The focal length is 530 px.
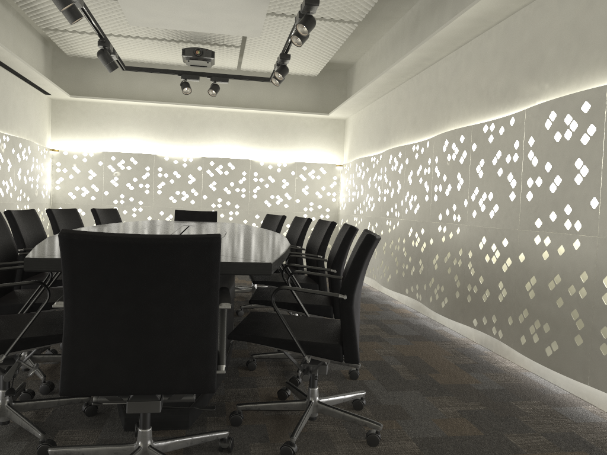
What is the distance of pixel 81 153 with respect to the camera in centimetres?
640

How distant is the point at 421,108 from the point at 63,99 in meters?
4.41

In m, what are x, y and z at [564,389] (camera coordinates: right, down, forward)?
(1.27, 0.79, 2.55)

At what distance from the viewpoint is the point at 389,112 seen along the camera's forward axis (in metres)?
5.28

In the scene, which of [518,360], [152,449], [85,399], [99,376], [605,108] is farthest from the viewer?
[518,360]

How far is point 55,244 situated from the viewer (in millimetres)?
1979

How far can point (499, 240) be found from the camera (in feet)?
9.90

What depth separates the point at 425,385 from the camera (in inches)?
99.7

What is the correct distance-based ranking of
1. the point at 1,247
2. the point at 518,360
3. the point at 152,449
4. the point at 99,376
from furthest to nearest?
the point at 518,360 > the point at 1,247 > the point at 152,449 > the point at 99,376

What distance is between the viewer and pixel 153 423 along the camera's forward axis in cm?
191

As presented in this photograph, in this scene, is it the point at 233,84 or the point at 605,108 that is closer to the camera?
the point at 605,108

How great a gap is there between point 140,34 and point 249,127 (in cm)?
196

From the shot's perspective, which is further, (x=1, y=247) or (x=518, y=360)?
(x=518, y=360)

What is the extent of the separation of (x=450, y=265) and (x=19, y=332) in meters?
2.75

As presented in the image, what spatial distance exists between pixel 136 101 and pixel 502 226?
4.87 metres

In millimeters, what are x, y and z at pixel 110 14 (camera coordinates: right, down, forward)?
(-1737, -1919, 4733)

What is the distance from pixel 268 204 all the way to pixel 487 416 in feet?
16.5

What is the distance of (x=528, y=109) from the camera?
2795mm

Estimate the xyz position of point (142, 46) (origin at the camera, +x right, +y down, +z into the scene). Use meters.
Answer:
(-1.74, -1.96, 5.68)

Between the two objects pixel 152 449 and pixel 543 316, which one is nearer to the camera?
pixel 152 449

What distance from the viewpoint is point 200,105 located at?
21.3ft

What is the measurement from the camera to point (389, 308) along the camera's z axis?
4447 mm

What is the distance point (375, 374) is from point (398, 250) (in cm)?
215
